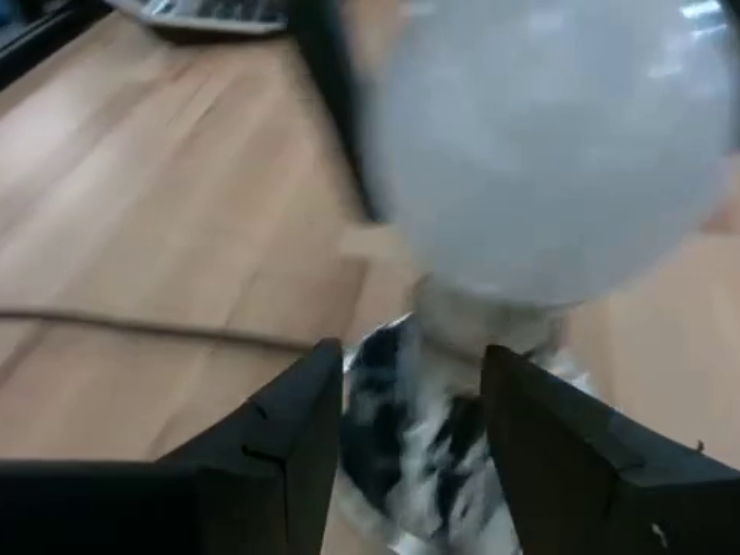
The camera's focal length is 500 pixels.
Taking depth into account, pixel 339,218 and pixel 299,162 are 6 cm apart.
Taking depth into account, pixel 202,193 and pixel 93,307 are 9 cm apart.
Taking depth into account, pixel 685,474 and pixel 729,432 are 16 cm apart.
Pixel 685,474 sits 6 cm from the camera.
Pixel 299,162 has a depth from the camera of 31 cm.
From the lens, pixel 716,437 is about 18 cm away.
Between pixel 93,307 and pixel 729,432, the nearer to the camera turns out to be pixel 729,432.
